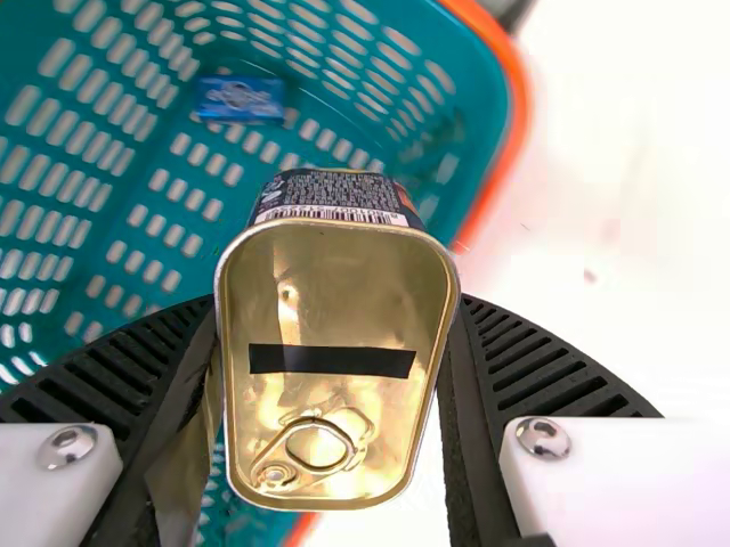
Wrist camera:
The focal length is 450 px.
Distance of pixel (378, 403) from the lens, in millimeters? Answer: 118 millimeters
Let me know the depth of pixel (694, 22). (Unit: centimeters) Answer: 32.3 centimeters
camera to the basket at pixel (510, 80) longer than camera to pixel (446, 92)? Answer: nope
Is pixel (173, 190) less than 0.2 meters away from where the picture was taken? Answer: nope
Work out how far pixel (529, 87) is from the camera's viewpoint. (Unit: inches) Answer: 9.4 inches
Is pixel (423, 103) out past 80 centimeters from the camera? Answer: nope
